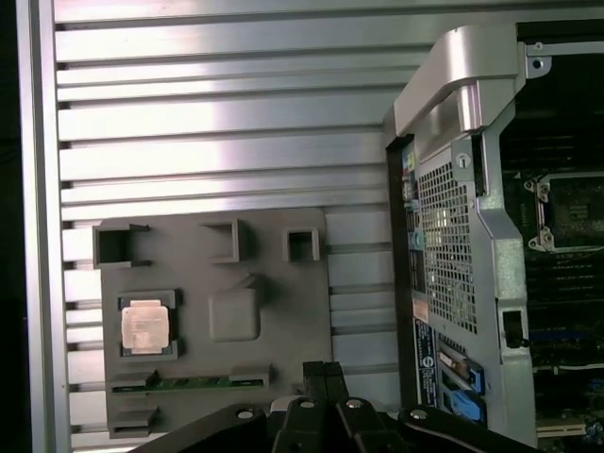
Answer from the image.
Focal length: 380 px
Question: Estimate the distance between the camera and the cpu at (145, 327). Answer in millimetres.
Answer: approx. 343 millimeters

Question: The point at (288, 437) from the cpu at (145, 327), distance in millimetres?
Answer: approx. 291 millimeters

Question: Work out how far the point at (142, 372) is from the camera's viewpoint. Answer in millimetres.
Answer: approx. 354 millimeters

